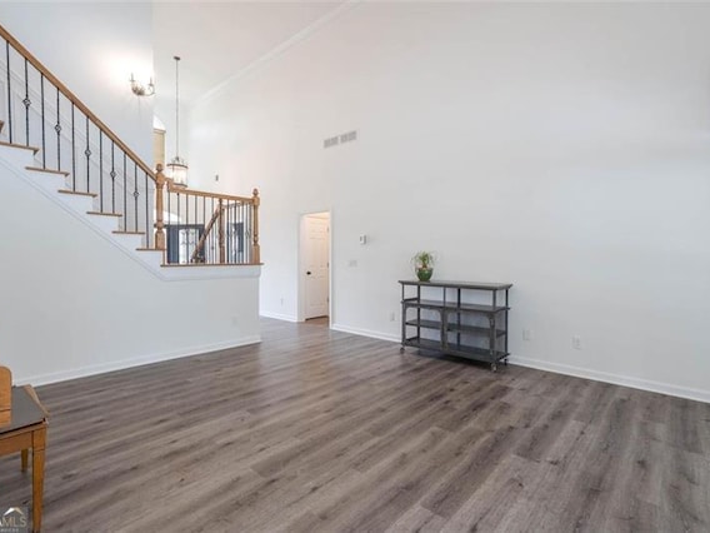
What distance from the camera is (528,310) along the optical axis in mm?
4722

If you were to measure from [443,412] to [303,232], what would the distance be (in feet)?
16.6

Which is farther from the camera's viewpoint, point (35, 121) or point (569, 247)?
point (35, 121)

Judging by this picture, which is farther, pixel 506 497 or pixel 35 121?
pixel 35 121

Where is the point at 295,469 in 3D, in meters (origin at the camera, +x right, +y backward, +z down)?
(-0.38, -2.42, 1.31)

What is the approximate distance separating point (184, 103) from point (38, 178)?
7770 mm

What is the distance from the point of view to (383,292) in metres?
6.18

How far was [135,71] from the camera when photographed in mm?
6055

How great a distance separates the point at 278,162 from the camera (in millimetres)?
7934

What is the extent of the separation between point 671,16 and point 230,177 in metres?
8.24

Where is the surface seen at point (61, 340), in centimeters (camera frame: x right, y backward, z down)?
(-316, -400, 80)

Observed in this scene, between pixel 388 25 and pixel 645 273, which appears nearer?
pixel 645 273

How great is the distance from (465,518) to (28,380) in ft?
14.1

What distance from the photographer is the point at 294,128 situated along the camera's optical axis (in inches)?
298

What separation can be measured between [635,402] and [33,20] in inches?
337

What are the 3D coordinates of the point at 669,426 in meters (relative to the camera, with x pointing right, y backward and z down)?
(2.58, -3.13, 1.31)

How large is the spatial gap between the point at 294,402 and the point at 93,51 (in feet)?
19.7

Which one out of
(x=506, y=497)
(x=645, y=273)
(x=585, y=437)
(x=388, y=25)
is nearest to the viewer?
(x=506, y=497)

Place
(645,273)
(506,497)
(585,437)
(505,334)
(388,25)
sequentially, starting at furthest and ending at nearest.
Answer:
(388,25)
(505,334)
(645,273)
(585,437)
(506,497)

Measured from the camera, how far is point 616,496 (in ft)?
7.27

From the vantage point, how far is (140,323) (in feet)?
15.2

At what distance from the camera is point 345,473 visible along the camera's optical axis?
2.38 metres

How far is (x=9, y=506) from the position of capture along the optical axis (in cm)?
201
